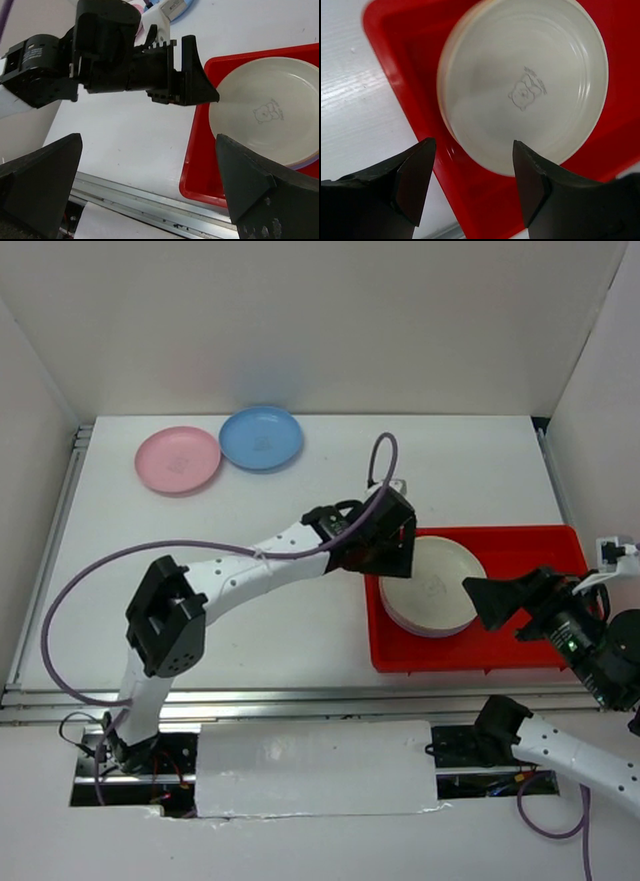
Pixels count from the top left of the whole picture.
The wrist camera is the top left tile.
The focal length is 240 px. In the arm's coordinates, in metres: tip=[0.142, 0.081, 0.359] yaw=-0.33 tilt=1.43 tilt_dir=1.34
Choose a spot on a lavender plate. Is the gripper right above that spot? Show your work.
Lavender plate: at (317, 157)
Where the gripper would land: (267, 206)
Offset right in the picture ≈ 0.092 m
Offset up in the picture ≈ 0.056 m
Picture right, in the arm's axes = (cos(yaw), sin(yaw)) = (cos(-0.33), sin(-0.33)) = (0.946, -0.324)
Picture up, in the arm's axes = (-sin(yaw), cos(yaw)) = (0.324, 0.946)
Move = offset right · picture right + offset up · picture up = 0.092 · (0.946, -0.324) + 0.056 · (0.324, 0.946) = (0.105, 0.023) m
Target = tip + move = (0.142, 0.081) + (0.105, 0.023) = (0.247, 0.104) m
Distance to move = √(0.105² + 0.023²) = 0.107 m
Lined up (within 0.02 m)? 0.107 ≥ 0.02, so no
